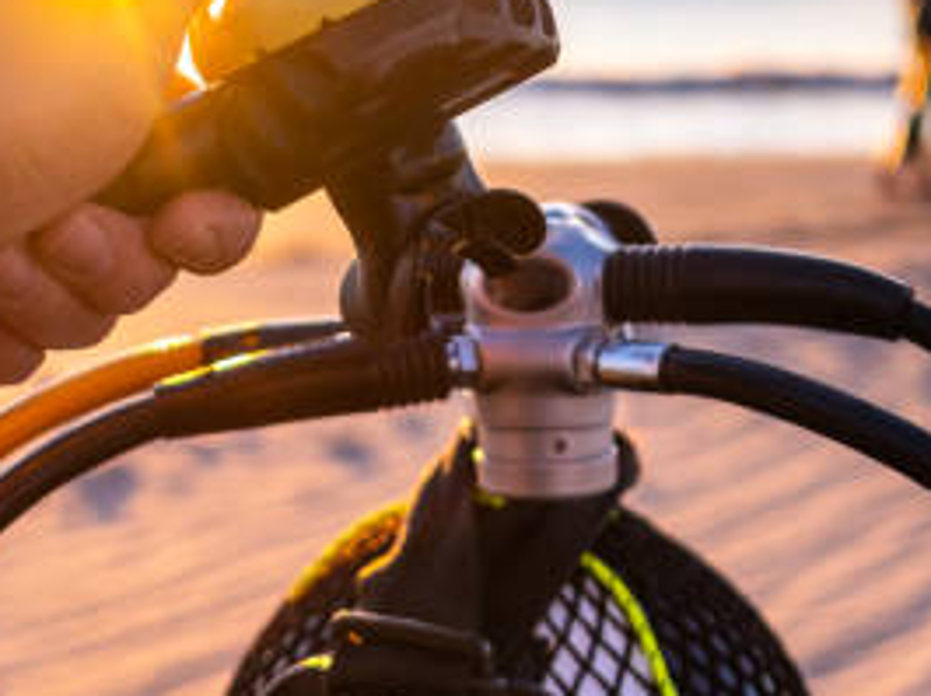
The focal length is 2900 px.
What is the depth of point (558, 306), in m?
0.953
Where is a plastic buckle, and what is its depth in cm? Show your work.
Position in the image: (407, 666)
Opposite edges: (330, 652), (498, 680)
Apparent span = sqrt((498 - 330)^2 + (680 - 652)^2) = 170 px
True span: about 5.4 cm
Distance from the camera = focal length * true span / apparent span = 2900 * 5.4 / 170 = 92.1 cm
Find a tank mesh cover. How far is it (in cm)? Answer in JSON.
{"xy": [617, 669], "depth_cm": 105.9}
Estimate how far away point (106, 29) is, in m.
0.851
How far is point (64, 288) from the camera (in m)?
0.907
